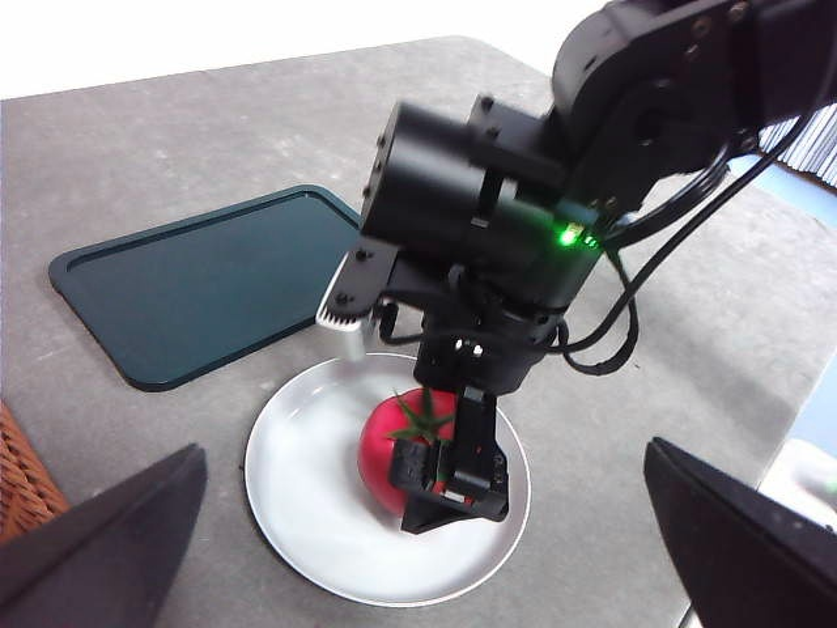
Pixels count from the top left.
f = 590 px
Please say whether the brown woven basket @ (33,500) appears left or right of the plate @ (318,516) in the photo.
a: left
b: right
a
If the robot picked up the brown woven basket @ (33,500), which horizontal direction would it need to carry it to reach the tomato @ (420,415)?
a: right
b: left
a
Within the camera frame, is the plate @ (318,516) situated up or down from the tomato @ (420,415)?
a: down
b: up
a
